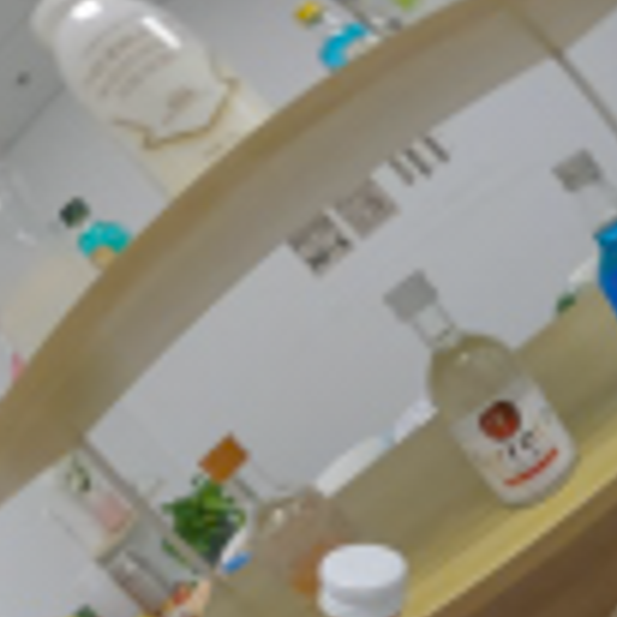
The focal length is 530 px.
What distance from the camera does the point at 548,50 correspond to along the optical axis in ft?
0.98

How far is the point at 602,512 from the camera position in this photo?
0.520ft

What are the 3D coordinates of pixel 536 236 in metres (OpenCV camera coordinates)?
(0.869, -0.323, 1.918)

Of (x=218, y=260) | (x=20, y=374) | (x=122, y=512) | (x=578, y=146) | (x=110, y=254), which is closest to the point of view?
(x=20, y=374)

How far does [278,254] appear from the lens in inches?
78.31

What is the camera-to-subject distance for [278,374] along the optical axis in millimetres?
2004

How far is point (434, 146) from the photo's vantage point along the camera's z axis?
1.93 metres

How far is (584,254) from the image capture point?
190.6 centimetres

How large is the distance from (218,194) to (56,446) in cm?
22.4

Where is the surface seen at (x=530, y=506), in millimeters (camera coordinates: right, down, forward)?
(87, 74, 180)

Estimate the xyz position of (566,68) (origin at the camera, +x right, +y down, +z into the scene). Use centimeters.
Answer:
(18.4, -20.0, 33.6)

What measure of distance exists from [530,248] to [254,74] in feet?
4.20

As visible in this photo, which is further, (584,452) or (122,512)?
(122,512)

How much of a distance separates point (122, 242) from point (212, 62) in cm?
14.8

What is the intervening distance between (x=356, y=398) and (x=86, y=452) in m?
1.68

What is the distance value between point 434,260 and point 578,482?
6.016ft

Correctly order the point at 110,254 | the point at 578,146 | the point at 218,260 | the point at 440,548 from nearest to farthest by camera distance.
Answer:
the point at 440,548 → the point at 218,260 → the point at 110,254 → the point at 578,146

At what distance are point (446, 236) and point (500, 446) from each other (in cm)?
185.2

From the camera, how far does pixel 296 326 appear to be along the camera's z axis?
199.2 centimetres

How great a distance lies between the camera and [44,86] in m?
1.92

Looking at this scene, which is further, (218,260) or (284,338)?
(284,338)

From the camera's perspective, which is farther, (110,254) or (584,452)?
(110,254)

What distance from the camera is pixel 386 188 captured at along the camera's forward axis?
195.3cm
